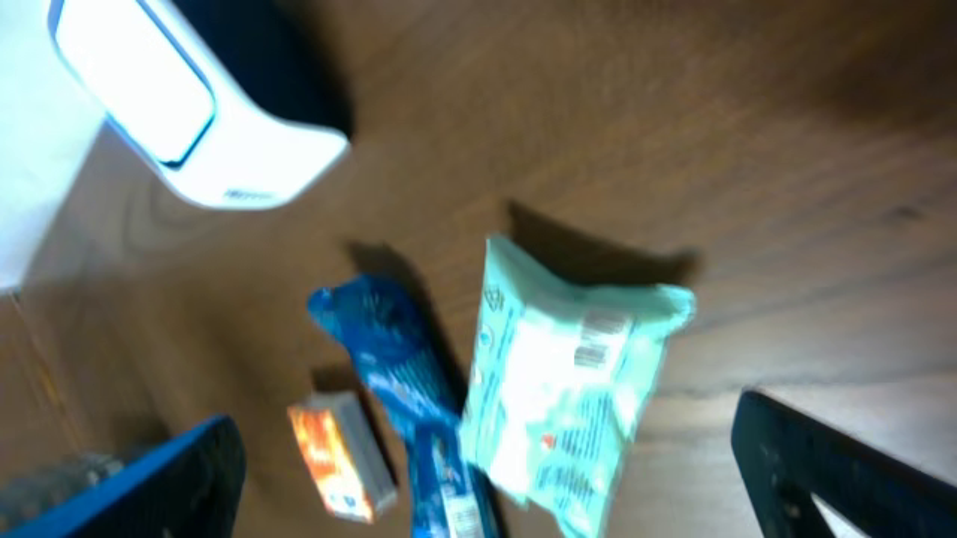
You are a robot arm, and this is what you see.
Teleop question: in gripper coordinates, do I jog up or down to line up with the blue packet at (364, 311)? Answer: down
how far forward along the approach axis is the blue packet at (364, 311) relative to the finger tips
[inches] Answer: 5.5 inches
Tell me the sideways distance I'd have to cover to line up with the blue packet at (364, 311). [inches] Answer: 2.2 inches left
